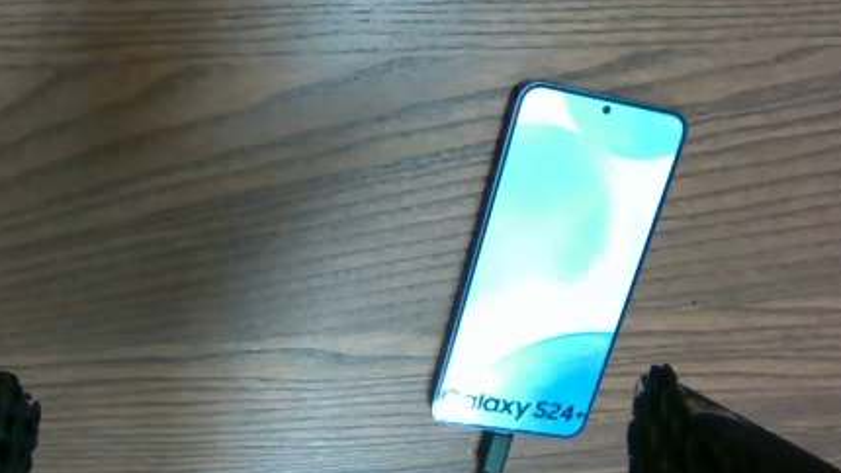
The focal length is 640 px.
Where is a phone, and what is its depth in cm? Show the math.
Location: (562, 262)
Endpoints: (509, 431), (605, 95)
Size in pixels = √((605 - 509)² + (431 - 95)²) = 349 px
Actual size ≈ 15.8 cm
Distance = focal length · actual size / size in pixels = 640 · 15.8 / 349 = 29.0 cm
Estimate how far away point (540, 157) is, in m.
0.261
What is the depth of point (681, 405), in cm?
8.4
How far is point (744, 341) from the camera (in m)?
0.305
